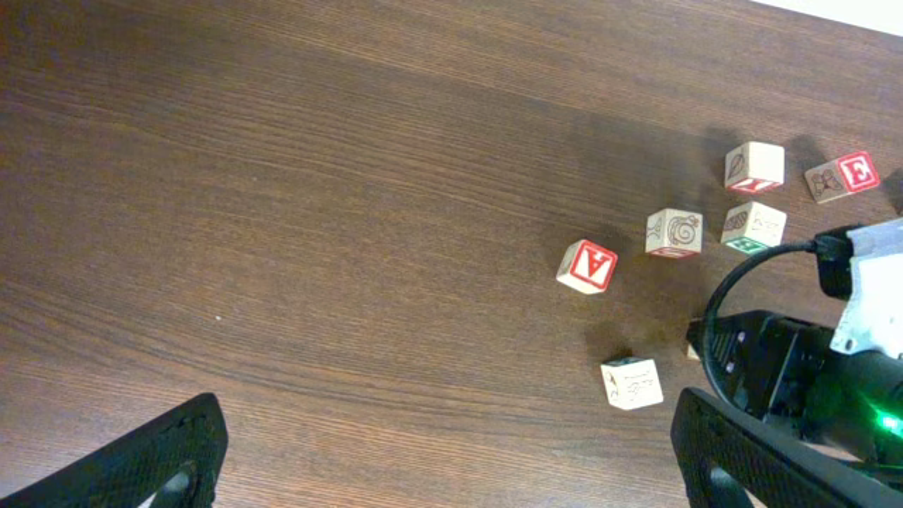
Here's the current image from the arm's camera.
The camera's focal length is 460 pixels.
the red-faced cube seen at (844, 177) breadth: 2.9 cm
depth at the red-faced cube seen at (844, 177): 36.9 cm
